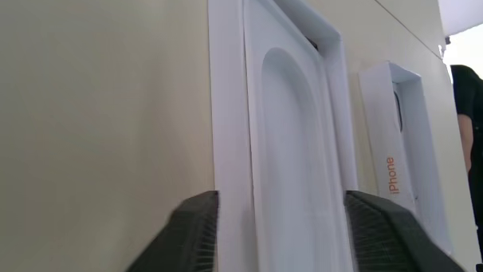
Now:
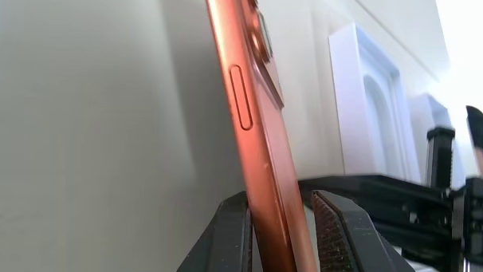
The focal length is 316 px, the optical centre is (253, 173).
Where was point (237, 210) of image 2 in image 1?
on the gripper
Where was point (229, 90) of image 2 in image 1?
moved
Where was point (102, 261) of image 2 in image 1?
out of view
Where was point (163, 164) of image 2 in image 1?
out of view
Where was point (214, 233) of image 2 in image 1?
on the gripper
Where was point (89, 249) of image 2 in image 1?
out of view
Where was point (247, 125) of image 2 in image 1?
moved
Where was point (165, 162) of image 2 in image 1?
out of view
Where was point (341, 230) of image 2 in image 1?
on the gripper
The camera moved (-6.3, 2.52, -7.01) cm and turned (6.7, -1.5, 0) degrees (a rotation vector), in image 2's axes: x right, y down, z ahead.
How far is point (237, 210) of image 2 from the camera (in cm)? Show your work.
Match in image 1: it moves with the camera, so can't triangulate
Depth by eye ≈ 7.9 cm
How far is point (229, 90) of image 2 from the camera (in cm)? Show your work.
Match in image 1: it moved, so can't triangulate
Depth by eye ≈ 8.2 cm
